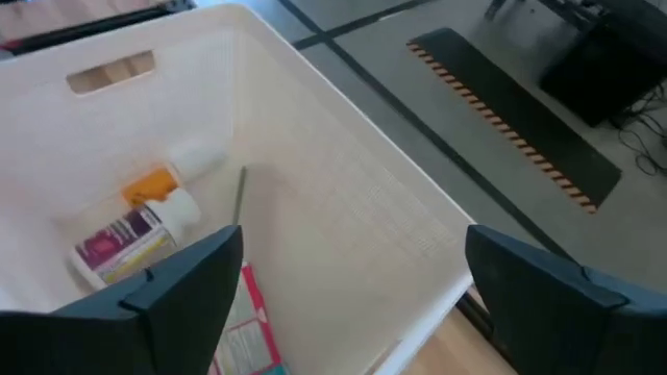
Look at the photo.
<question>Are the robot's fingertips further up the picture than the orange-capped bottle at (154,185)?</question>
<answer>No.</answer>
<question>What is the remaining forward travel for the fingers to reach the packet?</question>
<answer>That'd be 19.7 centimetres.</answer>
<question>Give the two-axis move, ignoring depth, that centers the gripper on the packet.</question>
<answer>Roughly 10.8 centimetres to the left and 22.9 centimetres down.</answer>
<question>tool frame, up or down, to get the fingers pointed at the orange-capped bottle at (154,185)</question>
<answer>In the gripper's own frame, pointing straight at the orange-capped bottle at (154,185) requires the gripper to move down.</answer>
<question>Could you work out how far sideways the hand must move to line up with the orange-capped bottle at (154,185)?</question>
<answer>For the orange-capped bottle at (154,185): 24.0 centimetres to the left.</answer>
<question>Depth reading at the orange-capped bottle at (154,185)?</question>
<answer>The depth is 43.2 centimetres.</answer>
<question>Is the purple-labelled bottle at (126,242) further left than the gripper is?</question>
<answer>Yes.</answer>
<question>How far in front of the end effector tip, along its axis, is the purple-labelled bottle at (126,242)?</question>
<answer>Close to 22.0 centimetres.</answer>
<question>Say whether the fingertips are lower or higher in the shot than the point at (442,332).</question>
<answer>In the shot, the fingertips appear higher than the point at (442,332).</answer>
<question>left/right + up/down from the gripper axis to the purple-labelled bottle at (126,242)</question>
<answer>Aligning the claw with the purple-labelled bottle at (126,242) in the tool frame takes 23.2 centimetres to the left and 12.6 centimetres down.</answer>
